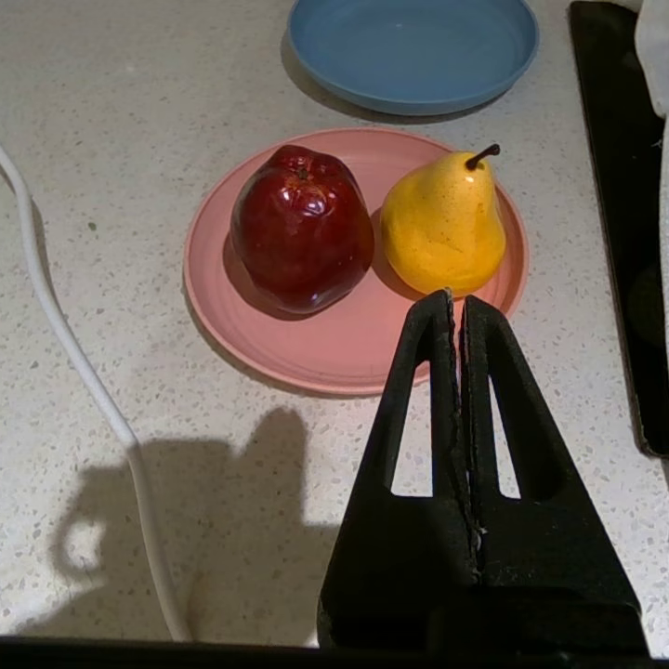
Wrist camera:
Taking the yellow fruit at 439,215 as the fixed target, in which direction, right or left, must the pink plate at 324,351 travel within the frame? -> Right.
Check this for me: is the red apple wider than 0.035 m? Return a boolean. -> True
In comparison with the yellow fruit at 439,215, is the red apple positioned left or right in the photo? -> Left.
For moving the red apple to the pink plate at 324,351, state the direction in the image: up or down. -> Down.
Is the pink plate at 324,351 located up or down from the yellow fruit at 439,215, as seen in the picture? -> Down.
